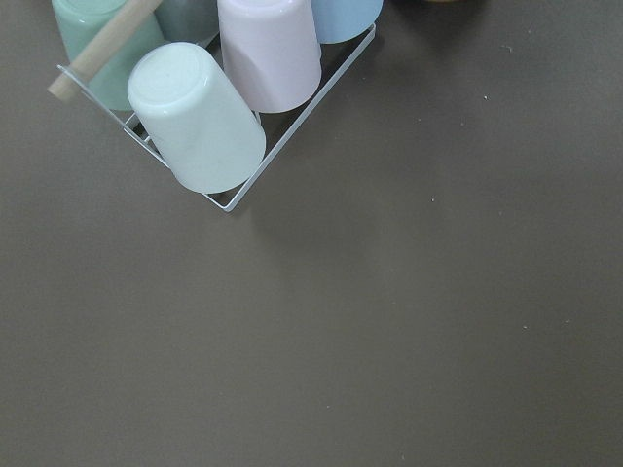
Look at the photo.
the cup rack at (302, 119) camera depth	429 mm.
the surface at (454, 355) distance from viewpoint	386 mm.
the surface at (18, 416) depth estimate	403 mm.
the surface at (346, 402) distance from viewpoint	386 mm.
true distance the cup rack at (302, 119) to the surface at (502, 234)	211 mm.
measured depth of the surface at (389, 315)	395 mm.
